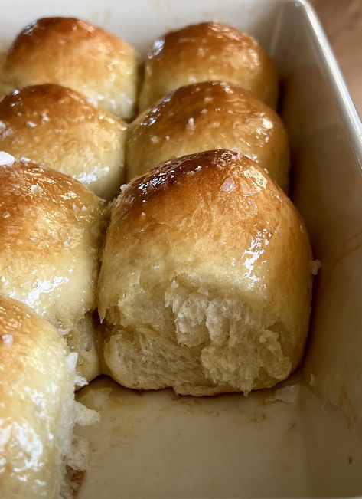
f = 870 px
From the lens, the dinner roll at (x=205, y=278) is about 22.6 cm away.
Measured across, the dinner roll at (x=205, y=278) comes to 5.6 cm.
